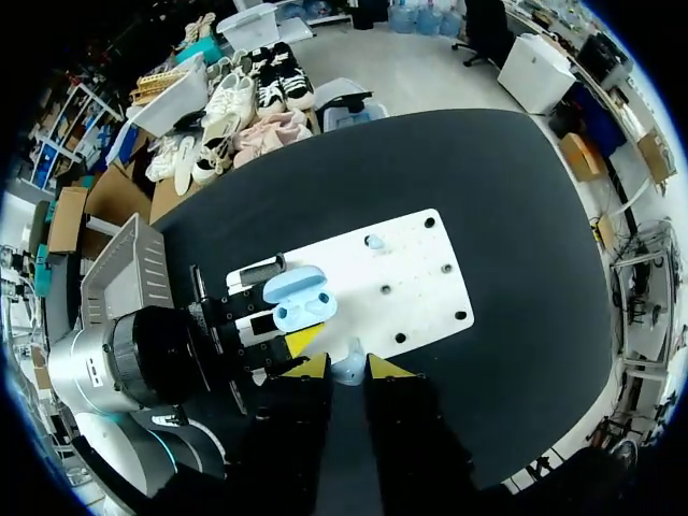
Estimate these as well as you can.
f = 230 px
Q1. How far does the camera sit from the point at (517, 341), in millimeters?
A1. Looks like 249 millimeters.

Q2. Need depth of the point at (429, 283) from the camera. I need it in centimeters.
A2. Estimated at 26.1 centimeters.

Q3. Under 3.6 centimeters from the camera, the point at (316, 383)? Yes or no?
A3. no

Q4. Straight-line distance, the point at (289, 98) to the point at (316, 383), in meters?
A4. It's about 0.791 meters.

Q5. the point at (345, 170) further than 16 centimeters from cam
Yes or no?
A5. yes

